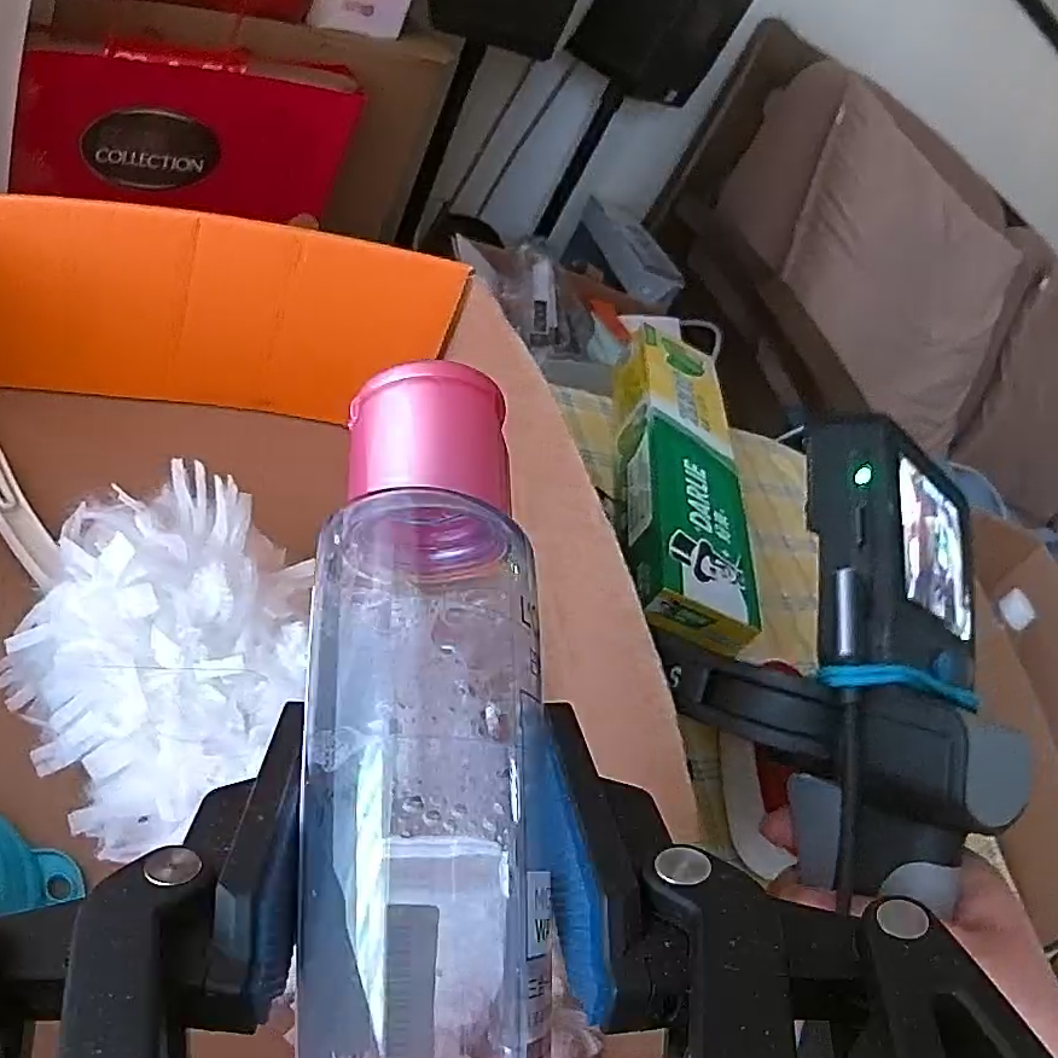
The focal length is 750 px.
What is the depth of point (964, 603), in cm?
18.4
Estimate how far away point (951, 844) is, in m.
0.141
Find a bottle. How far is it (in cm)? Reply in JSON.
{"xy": [426, 918], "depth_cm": 7.8}
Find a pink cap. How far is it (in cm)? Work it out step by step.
Position in the image: (426, 422)
Edge pixels: (350, 437), (503, 437)
Size in pixels = 503 - 350 = 153 px
Physical size ~ 2.5 cm
Depth = focal length * physical size / size in pixels = 750 * 2.5 / 153 = 12.3 cm
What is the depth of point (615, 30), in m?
0.774
